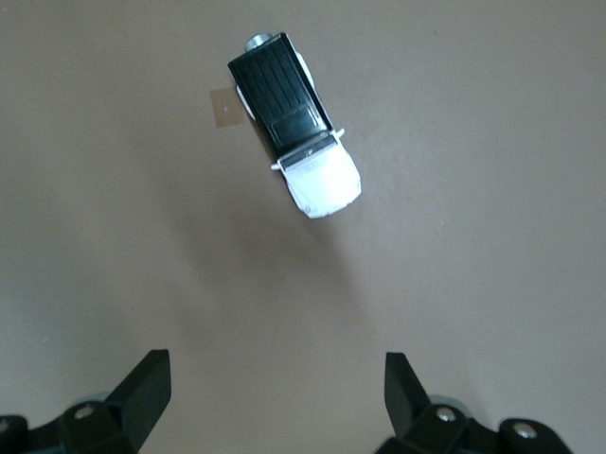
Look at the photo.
(1) From where this photo was taken, how far away is the spot at pixel x=267, y=26? A rough figure will do.
Solution: 28 centimeters
(2) Quick one: depth of the spot at pixel x=335, y=51? A rough figure will do.
Solution: 28 centimeters
(3) What depth does the camera see the spot at pixel x=377, y=112 at? A rough figure will do.
Solution: 29 centimeters
(4) Let me know the depth of the spot at pixel x=493, y=183. A rough figure will do.
Solution: 29 centimeters
(5) Please tell me the depth of the spot at pixel x=424, y=102 as seen from the camera. A rough figure will do.
Solution: 28 centimeters
(6) I'd like to know the distance between the spot at pixel x=517, y=397 and the spot at pixel x=424, y=102. A rough figure will do.
Solution: 26 centimeters
(7) How far from the camera would you say the spot at pixel x=517, y=397 is? A rough figure will do.
Solution: 31 centimeters
